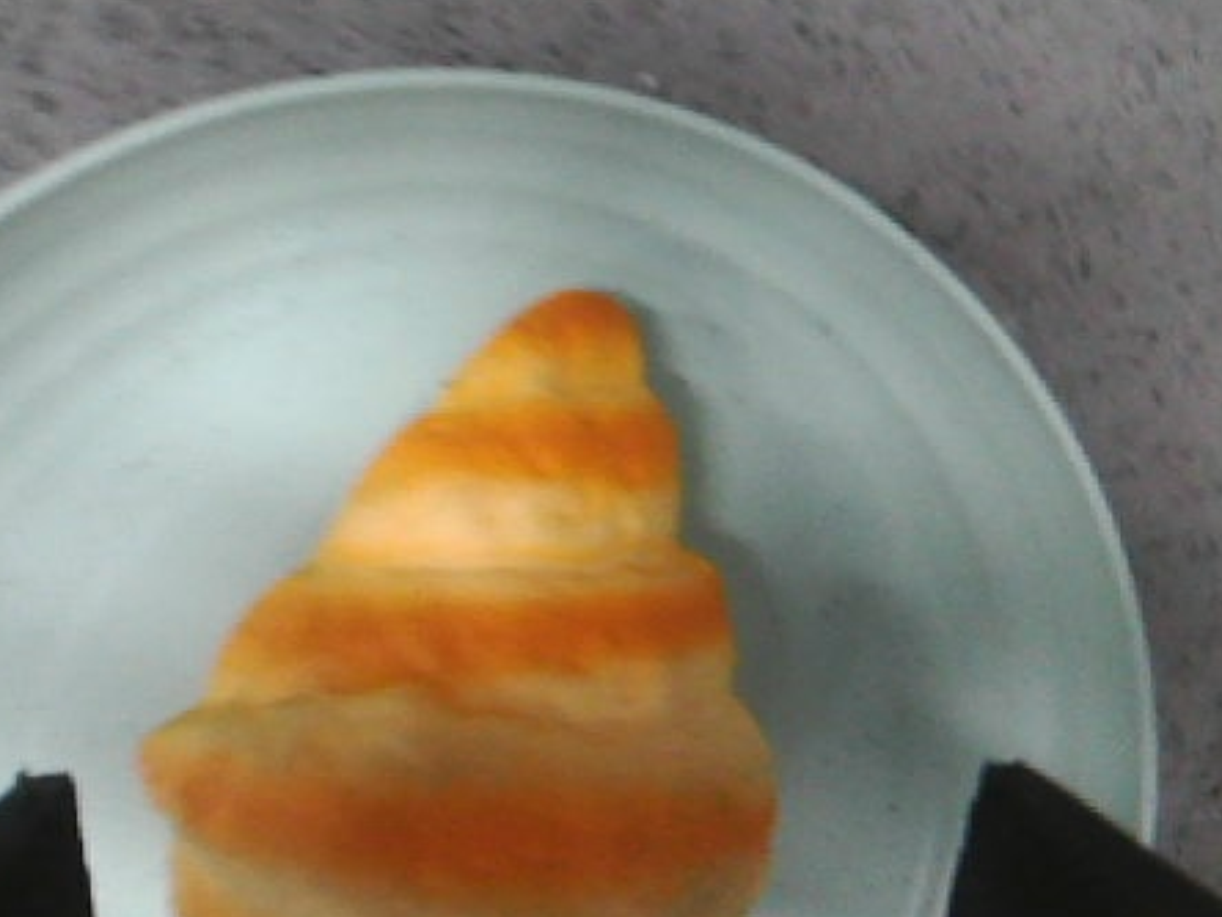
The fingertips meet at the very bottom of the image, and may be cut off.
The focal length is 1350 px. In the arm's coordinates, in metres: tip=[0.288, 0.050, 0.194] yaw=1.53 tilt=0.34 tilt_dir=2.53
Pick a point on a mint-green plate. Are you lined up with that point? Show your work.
Mint-green plate: at (9, 505)
Where the gripper would land: (482, 732)
Error right in the image ~ -0.060 m
Error up in the image ~ 0.029 m
Image right, in the arm's axes = (cos(yaw), sin(yaw)) = (cos(1.53), sin(1.53)) = (0.041, 0.999)
Image up, in the arm's axes = (-sin(yaw), cos(yaw)) = (-0.999, 0.041)
Move = error right * image right + error up * image up = -0.060 * (0.041, 0.999) + 0.029 * (-0.999, 0.041) = (-0.031, -0.059) m
Target = tip + move = (0.288, 0.050) + (-0.031, -0.059) = (0.257, -0.009) m
Length of the move = sqrt((-0.031)**2 + (-0.059)**2) = 0.067 m
Lined up (within 0.02 m)? 0.067 >= 0.02, so no
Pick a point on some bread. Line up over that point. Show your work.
Bread: at (463, 783)
Where the gripper would land: (482, 732)
Error right in the image ~ -0.003 m
Error up in the image ~ -0.006 m
Image right, in the arm's axes = (cos(yaw), sin(yaw)) = (cos(1.53), sin(1.53)) = (0.041, 0.999)
Image up, in the arm's axes = (-sin(yaw), cos(yaw)) = (-0.999, 0.041)
Move = error right * image right + error up * image up = -0.003 * (0.041, 0.999) + (-0.006) * (-0.999, 0.041) = (0.006, -0.003) m
Target = tip + move = (0.288, 0.050) + (0.006, -0.003) = (0.294, 0.047) m
Length of the move = sqrt(0.006**2 + (-0.003)**2) = 0.007 m
Already lined up (within 0.02 m)? 0.007 < 0.02, so yes
